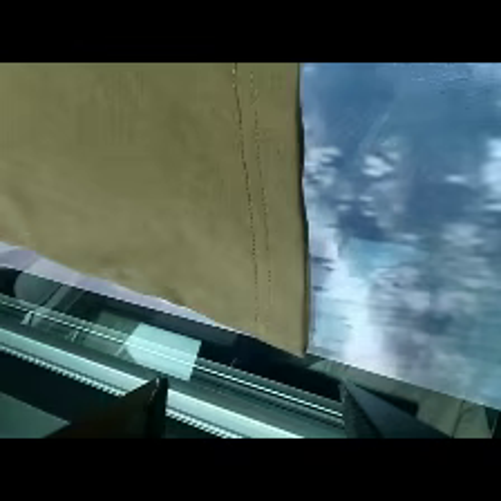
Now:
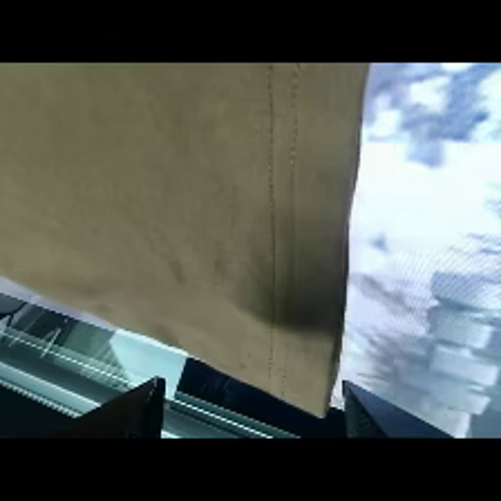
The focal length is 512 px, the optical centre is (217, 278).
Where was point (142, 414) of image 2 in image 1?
on the gripper
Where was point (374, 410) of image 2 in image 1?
on the gripper
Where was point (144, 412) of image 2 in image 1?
on the gripper
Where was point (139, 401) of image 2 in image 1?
on the gripper
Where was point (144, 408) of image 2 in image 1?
on the gripper
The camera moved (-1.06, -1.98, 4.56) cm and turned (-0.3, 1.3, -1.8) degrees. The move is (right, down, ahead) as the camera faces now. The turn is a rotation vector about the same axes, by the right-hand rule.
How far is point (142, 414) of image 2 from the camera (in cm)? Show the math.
In image 1: it moves with the camera, so can't triangulate
Depth by eye ~ 16.5 cm
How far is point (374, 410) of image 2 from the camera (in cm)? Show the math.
In image 1: it moves with the camera, so can't triangulate
Depth by eye ~ 15.9 cm
